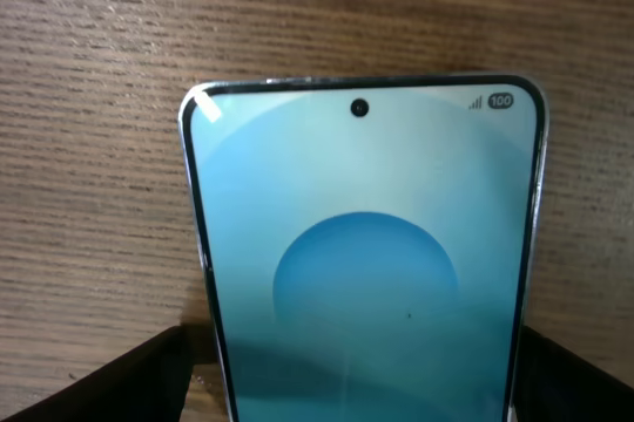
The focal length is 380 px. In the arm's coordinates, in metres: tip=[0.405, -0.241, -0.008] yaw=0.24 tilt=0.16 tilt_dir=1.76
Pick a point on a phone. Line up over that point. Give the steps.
Phone: pixel (366, 177)
Where the gripper would land: (349, 346)
Gap right in the image: about 0.004 m
Gap up in the image: about 0.044 m
Image right, in the arm's axes = (cos(yaw), sin(yaw)) = (cos(0.24), sin(0.24)) = (0.971, 0.238)
Image up, in the arm's axes = (-sin(yaw), cos(yaw)) = (-0.238, 0.971)
Move = gap right * image right + gap up * image up = 0.004 * (0.971, 0.238) + 0.044 * (-0.238, 0.971) = (-0.007, 0.044) m
Goal = tip + move = (0.405, -0.241) + (-0.007, 0.044) = (0.398, -0.197) m
Distance to move = sqrt((-0.007)^2 + 0.044^2) = 0.045 m
Lined up to begin with (within 0.02 m)? 0.045 >= 0.02, so no
